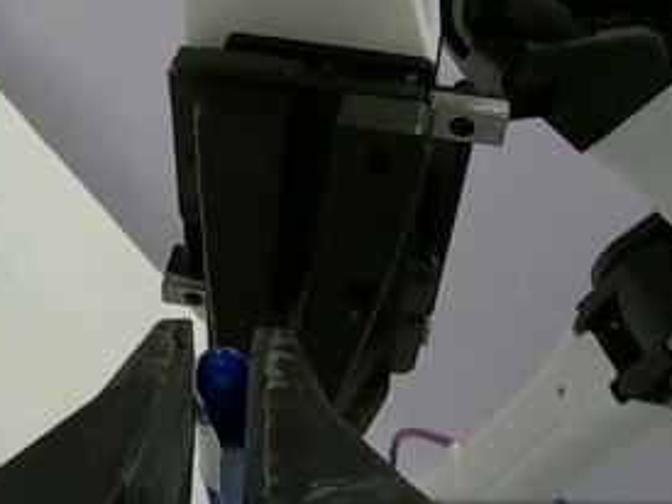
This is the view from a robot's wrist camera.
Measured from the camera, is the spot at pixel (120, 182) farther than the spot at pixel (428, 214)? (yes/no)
yes
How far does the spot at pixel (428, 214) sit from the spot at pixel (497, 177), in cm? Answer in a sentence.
The spot at pixel (428, 214) lies at a distance from the spot at pixel (497, 177) of about 64.3cm.
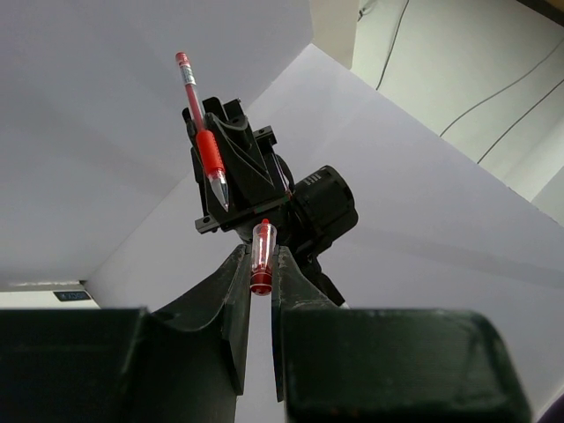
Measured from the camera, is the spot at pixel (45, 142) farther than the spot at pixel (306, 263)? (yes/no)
yes
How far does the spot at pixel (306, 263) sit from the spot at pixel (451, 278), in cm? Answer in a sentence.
The spot at pixel (306, 263) lies at a distance from the spot at pixel (451, 278) of about 63.0cm.
